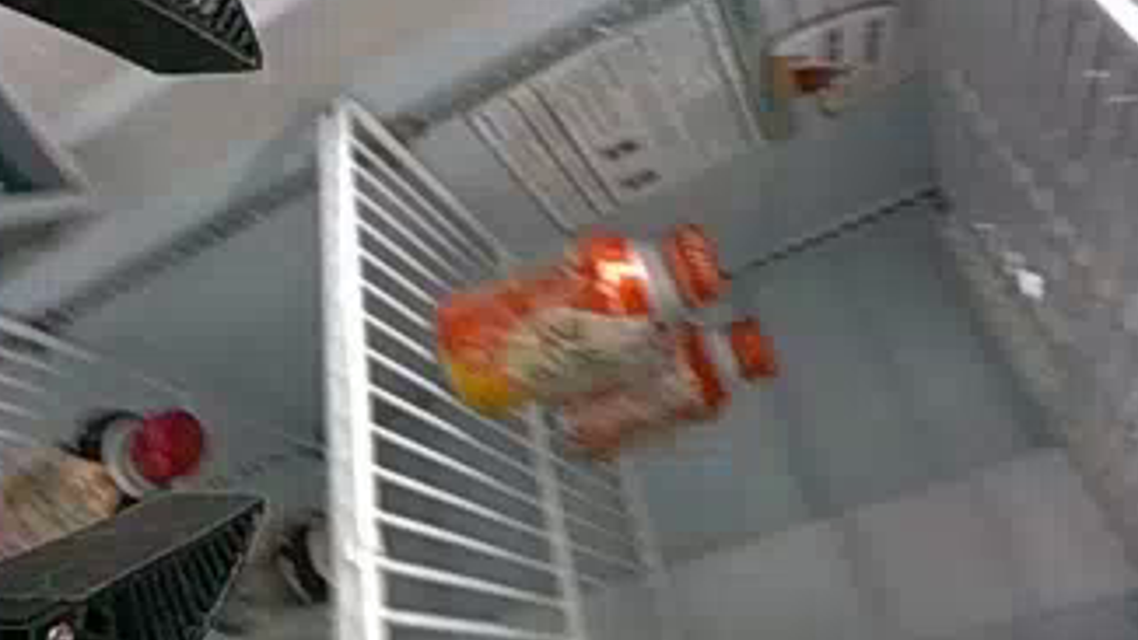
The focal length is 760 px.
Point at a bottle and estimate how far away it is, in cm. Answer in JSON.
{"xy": [551, 333], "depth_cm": 33.3}
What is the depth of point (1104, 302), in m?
0.332
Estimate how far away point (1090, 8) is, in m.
0.229
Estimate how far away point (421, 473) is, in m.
0.335
